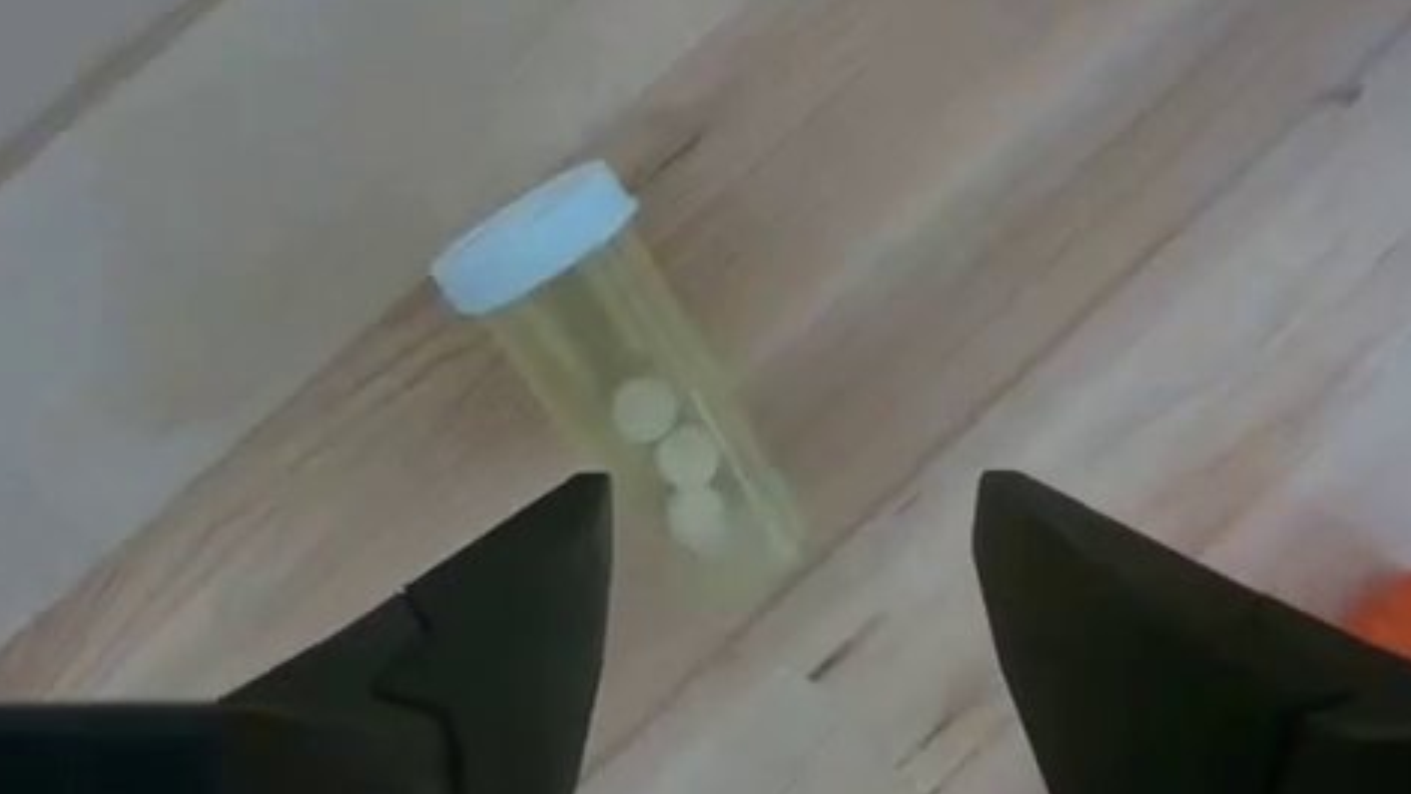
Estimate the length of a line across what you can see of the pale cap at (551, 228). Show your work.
Real size ≈ 2.6 cm
Edges: (444, 296), (622, 185)
Apparent size = sqrt((622 - 444)^2 + (296 - 185)^2) = 210 px
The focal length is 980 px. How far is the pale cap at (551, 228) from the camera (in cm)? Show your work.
Depth = focal length * real size / apparent size = 980 * 2.6 / 210 = 12.1 cm
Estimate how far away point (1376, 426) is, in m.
0.19
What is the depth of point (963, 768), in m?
0.18
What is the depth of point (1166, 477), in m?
0.18
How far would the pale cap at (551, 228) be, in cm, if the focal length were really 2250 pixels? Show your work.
Depth = focal length * real size / apparent size = 2250 * 2.6 / 210 = 27.9 cm
